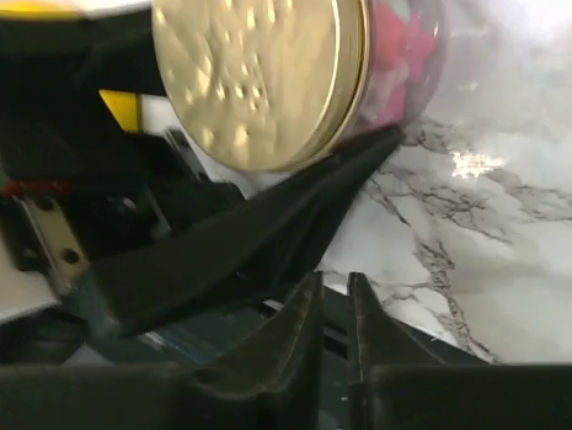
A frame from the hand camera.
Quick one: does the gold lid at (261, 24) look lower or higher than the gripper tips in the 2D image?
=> higher
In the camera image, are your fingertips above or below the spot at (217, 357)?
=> above
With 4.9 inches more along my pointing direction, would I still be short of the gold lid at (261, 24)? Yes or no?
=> no
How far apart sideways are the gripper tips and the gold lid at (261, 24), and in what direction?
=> left 0.8 inches
